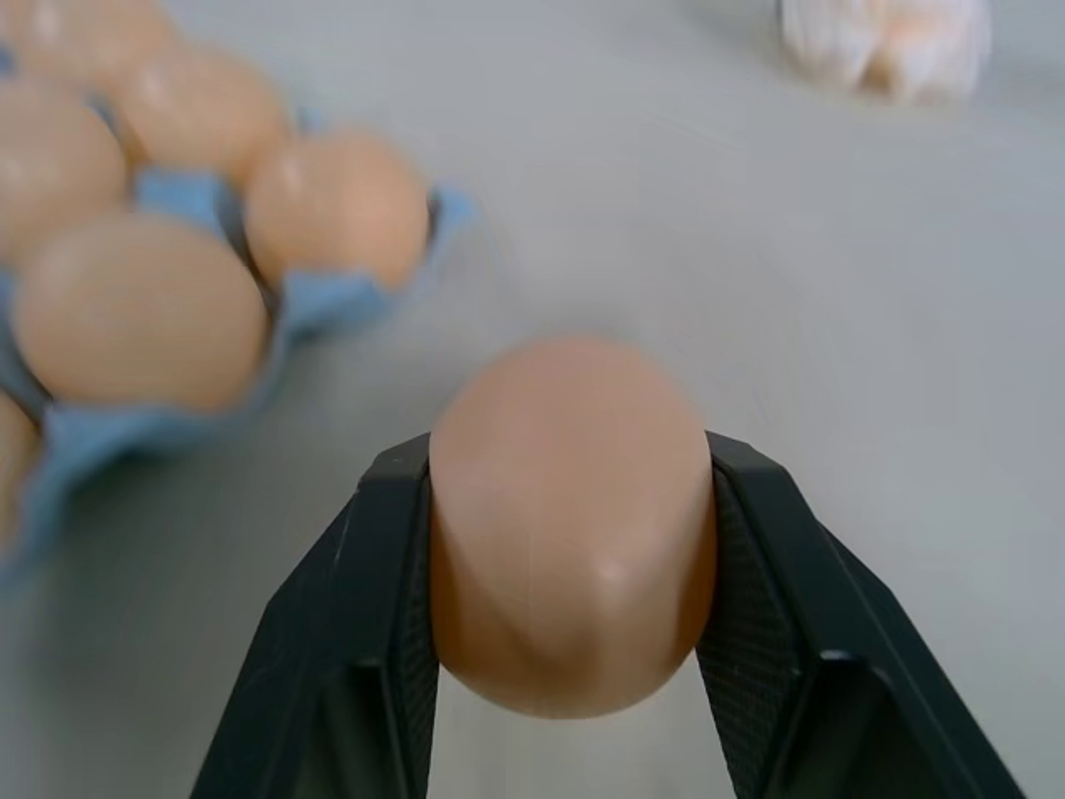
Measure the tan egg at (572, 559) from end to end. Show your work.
Actual size ≈ 4.5 cm
Opposite edges: (570, 338), (574, 716)
Apparent size = √((574 − 570)² + (716 − 338)²) = 378 px
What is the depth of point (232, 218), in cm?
15.5
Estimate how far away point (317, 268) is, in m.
0.137
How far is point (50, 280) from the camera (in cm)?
11.8
